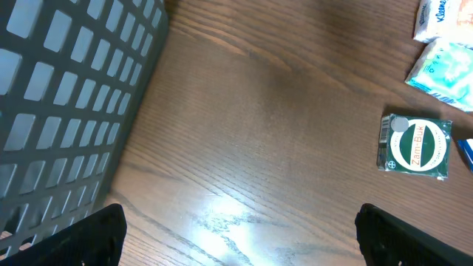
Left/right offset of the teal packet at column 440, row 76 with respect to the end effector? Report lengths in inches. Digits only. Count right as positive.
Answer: +8.5
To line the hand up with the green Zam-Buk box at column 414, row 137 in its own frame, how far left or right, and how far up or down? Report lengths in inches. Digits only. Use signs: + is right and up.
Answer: (+7.5, -1.7)
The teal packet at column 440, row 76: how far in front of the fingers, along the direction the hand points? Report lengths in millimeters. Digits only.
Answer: 183
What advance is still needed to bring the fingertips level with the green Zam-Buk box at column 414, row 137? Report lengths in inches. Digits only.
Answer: 6.2
